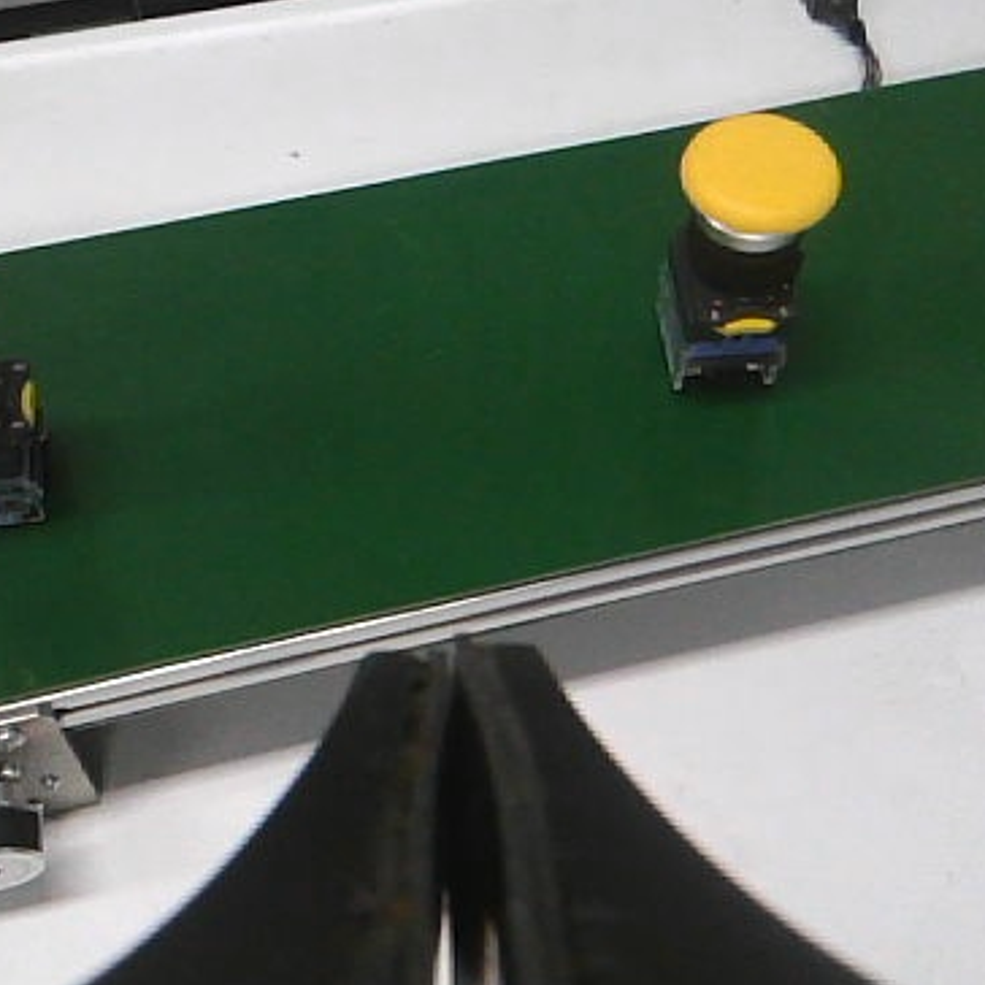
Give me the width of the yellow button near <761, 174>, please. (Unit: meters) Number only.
0.037

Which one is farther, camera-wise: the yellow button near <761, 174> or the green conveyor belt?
green conveyor belt

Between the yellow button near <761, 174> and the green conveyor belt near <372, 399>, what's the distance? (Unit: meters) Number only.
0.125

